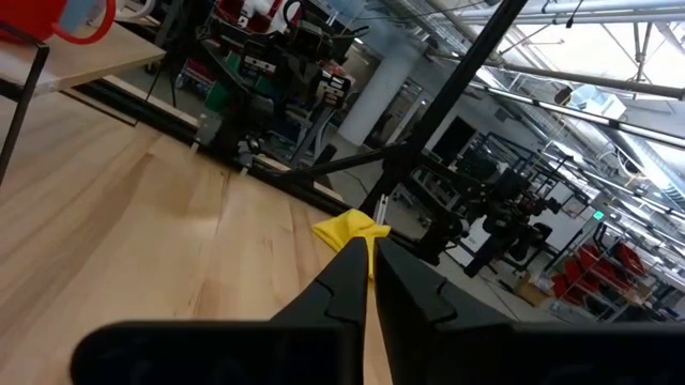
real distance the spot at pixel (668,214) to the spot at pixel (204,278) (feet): 19.2
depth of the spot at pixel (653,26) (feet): 10.1
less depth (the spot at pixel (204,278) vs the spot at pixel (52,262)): spot at pixel (52,262)
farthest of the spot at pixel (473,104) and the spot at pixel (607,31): spot at pixel (473,104)
